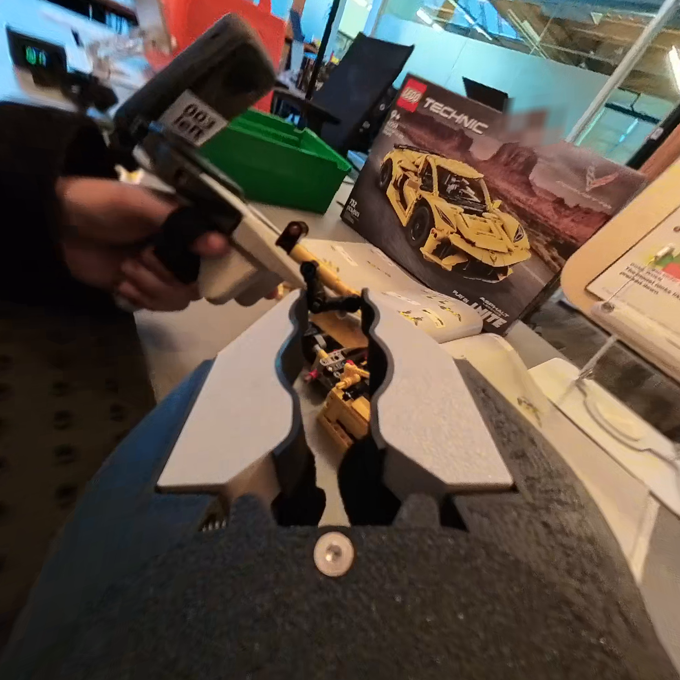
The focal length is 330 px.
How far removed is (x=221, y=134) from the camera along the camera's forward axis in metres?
0.45

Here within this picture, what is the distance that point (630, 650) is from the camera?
45mm

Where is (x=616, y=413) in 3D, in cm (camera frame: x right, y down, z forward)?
(39.1, 10.2, 46.8)

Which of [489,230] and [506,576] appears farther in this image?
[489,230]

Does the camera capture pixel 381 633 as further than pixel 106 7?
No

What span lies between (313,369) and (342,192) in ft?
2.13

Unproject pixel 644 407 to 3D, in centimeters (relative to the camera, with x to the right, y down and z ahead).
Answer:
(214.2, 46.4, 232.8)

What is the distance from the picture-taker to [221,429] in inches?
2.95

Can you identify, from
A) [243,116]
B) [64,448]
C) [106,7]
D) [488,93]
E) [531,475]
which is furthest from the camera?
[106,7]

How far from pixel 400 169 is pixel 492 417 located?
58.1 cm

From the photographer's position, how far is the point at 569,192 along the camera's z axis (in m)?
0.42

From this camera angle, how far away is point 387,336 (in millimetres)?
104

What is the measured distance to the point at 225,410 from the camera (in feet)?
0.26

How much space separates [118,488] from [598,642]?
0.08 metres

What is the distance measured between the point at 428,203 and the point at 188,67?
0.43 metres

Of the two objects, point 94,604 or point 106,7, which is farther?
point 106,7

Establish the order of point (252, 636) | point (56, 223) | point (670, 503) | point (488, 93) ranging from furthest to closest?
1. point (488, 93)
2. point (670, 503)
3. point (56, 223)
4. point (252, 636)

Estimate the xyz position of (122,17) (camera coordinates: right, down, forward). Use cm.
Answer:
(-134.2, -199.8, 194.5)

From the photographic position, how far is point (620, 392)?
94.40 inches

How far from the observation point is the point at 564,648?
4.2 cm

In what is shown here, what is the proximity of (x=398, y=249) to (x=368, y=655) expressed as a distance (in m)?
0.59

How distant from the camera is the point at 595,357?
45.1 cm

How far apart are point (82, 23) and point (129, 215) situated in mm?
1626
